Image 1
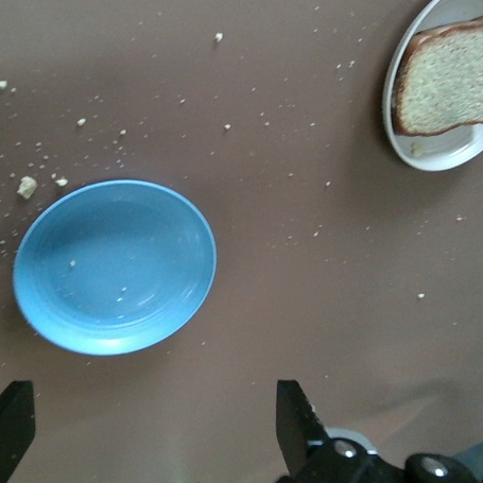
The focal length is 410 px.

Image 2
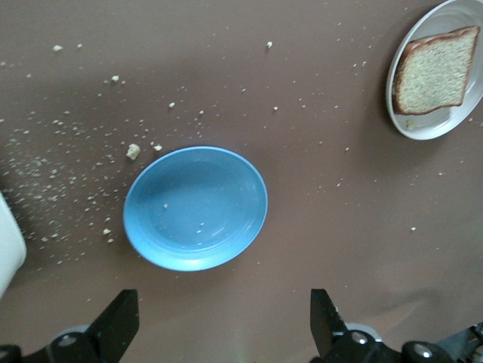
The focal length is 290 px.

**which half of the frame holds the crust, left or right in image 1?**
right

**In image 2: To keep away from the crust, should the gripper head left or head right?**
left

